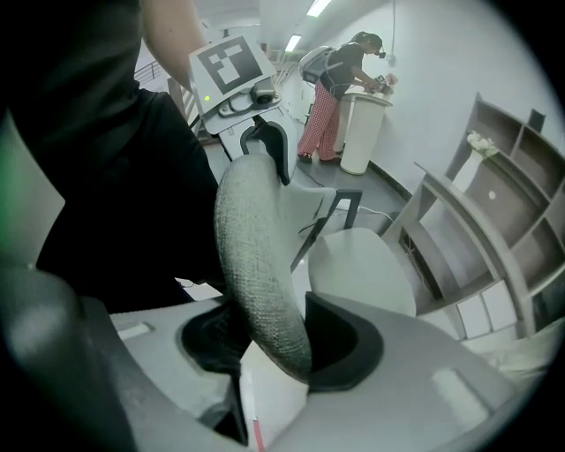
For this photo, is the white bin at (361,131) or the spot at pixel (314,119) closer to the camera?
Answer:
the white bin at (361,131)
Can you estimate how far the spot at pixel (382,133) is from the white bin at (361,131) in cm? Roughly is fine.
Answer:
45 cm
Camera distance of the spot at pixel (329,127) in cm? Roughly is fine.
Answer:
119 cm
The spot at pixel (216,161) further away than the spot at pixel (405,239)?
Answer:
yes
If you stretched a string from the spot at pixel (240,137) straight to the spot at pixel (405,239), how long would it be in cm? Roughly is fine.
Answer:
145 cm
